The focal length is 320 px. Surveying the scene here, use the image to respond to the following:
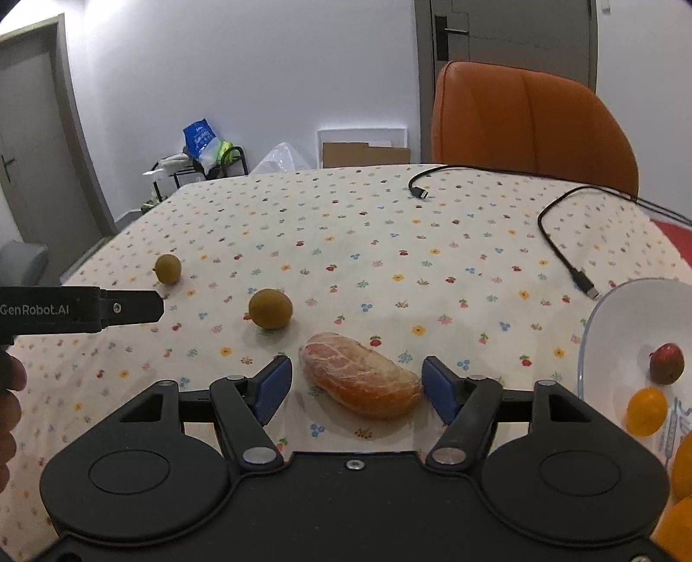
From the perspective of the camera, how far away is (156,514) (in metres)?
0.03

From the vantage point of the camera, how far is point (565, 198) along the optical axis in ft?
1.03

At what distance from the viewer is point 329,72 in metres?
1.32

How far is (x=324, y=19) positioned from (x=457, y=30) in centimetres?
62.4

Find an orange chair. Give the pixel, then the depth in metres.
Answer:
[532,126], 0.475 metres

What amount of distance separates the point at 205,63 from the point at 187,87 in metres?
0.20

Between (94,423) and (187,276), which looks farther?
(187,276)

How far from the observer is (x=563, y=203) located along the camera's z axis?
0.996ft

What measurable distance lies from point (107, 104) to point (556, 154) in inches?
106.64

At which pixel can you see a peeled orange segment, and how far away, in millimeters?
(361, 376), 143 millimeters

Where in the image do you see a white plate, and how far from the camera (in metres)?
(627,320), 0.137 metres

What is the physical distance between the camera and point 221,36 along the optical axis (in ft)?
4.08

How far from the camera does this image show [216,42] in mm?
1268

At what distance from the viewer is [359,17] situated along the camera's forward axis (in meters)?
1.11

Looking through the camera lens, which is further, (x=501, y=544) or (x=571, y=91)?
(x=571, y=91)

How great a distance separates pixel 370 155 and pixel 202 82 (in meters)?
1.10

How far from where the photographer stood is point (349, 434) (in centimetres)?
14.0

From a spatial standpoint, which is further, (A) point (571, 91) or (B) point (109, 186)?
(B) point (109, 186)

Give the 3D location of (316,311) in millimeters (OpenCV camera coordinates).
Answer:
(-25, 17, 208)

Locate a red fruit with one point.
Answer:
[667, 364]

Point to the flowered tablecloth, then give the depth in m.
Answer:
(389,242), 0.262 m

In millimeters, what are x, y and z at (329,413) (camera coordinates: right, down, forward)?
(-13, 63, 149)
